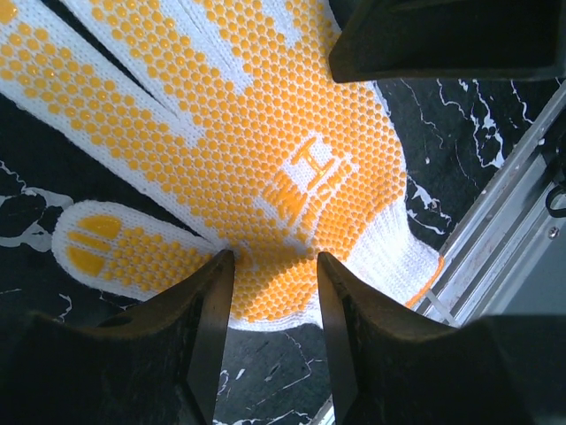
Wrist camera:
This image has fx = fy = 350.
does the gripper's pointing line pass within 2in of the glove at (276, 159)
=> Yep.
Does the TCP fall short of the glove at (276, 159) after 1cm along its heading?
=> Yep.
